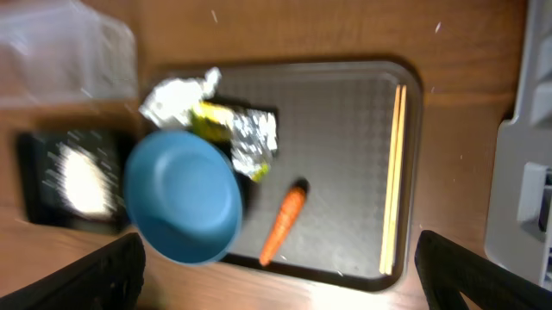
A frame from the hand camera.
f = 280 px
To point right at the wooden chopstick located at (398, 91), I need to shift 14.8 cm to the right and 0.0 cm up.
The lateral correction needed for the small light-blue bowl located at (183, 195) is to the left.
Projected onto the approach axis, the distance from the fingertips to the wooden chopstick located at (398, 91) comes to 26.5 cm.
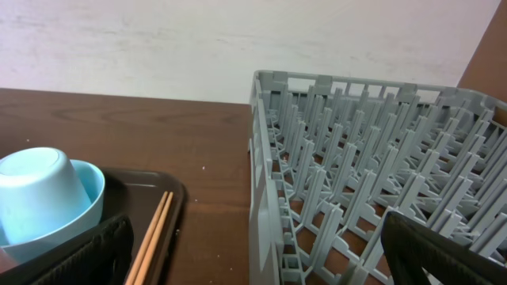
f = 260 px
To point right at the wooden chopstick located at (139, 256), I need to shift 10.9 cm to the left and 13.4 cm down.
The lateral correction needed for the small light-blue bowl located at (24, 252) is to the left.
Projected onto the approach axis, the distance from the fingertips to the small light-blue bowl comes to 7.9 cm.
